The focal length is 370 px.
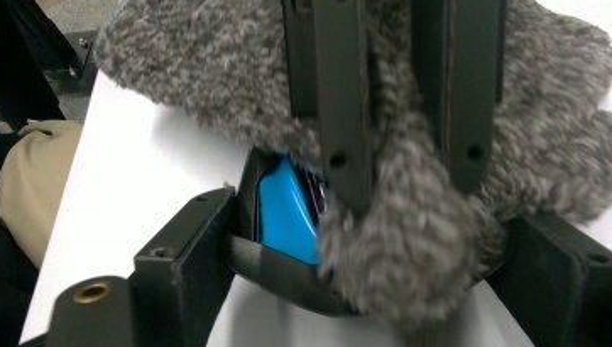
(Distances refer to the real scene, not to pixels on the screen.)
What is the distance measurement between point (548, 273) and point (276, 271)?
0.164 ft

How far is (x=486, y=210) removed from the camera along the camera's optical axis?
7.5 cm

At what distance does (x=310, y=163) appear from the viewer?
85 mm

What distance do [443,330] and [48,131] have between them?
30.8cm

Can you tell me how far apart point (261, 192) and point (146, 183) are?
2.63 inches

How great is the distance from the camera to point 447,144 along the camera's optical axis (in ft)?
0.20

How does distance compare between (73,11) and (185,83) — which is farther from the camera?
(73,11)

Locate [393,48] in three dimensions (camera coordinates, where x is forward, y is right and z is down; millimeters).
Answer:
(74, 18, -25)

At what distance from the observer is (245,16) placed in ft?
0.31

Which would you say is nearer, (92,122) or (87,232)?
(87,232)

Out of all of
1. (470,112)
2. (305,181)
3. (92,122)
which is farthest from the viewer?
(92,122)

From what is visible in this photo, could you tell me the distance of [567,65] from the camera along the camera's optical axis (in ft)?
0.28

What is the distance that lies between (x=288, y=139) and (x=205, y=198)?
24mm

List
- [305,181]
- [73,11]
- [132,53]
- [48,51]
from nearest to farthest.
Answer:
[305,181]
[132,53]
[48,51]
[73,11]

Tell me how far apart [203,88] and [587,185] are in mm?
97

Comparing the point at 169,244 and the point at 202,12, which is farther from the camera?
the point at 202,12

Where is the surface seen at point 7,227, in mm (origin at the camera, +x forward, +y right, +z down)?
(241, -190, 35)

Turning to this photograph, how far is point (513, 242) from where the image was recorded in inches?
2.91

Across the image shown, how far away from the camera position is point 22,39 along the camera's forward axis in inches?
14.85

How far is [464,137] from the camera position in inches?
2.36

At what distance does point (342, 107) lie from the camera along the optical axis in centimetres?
6.0

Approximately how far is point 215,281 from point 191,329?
14 mm

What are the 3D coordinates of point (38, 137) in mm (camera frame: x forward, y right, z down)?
(280, -198, -26)
